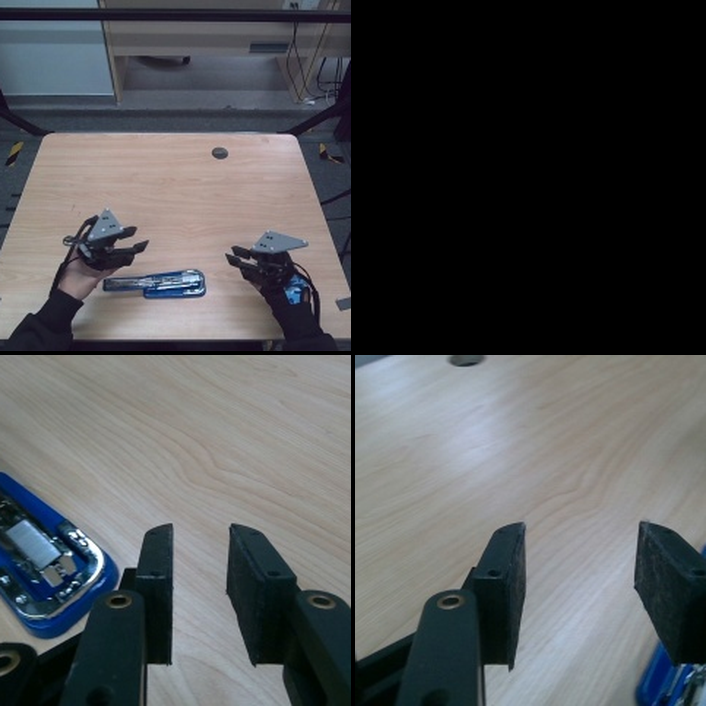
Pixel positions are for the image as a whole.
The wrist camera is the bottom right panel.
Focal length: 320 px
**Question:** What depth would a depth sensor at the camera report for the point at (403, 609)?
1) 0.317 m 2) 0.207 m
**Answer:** 2

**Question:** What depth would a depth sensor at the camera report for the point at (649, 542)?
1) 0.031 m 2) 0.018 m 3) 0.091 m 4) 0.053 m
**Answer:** 3

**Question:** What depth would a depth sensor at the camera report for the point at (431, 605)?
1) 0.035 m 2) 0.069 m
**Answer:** 2

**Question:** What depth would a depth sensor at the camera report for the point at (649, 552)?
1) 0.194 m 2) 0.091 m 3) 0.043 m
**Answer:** 2

